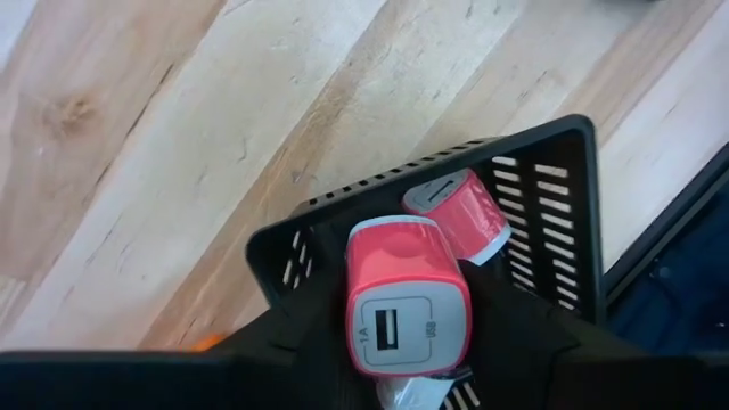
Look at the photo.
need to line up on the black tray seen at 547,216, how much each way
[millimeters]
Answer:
60mm to the right and 3mm up should do it.
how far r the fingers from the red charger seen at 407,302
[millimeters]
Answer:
About 28mm straight-line.
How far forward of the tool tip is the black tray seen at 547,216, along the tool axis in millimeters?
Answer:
Around 38mm forward.
